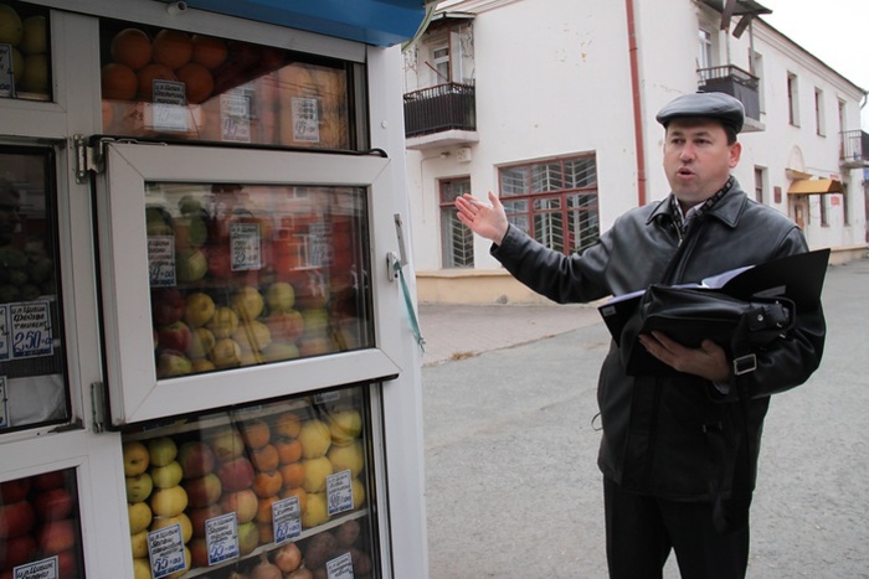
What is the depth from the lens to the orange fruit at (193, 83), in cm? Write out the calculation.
Edges: (189, 62), (205, 101)
Physical size across the view ≈ 11.8 cm
Size in pixels = √((205 − 189)² + (101 − 62)²) = 42 px
Focal length ≈ 690 px
Depth = focal length × physical size / size in pixels = 690 × 11.8 / 42 = 193.9 cm
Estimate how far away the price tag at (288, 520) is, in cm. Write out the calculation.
Edges: (284, 498), (288, 541)
Physical size across the view ≈ 13.5 cm
Size in pixels = √((288 − 284)² + (541 − 498)²) = 43 px
Depth = focal length × physical size / size in pixels = 690 × 13.5 / 43 = 216.6 cm
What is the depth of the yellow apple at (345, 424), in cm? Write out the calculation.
Edges: (328, 425), (362, 425)
Physical size across the view ≈ 11.3 cm
Size in pixels = 362 − 328 = 34 px
Depth = focal length × physical size / size in pixels = 690 × 11.3 / 34 = 229.3 cm
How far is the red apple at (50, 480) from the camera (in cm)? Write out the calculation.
Edges: (33, 484), (65, 477)
Physical size across the view ≈ 8.0 cm
Size in pixels = √((65 − 33)² + (484 − 477)²) = 33 px
Depth = focal length × physical size / size in pixels = 690 × 8.0 / 33 = 167.3 cm
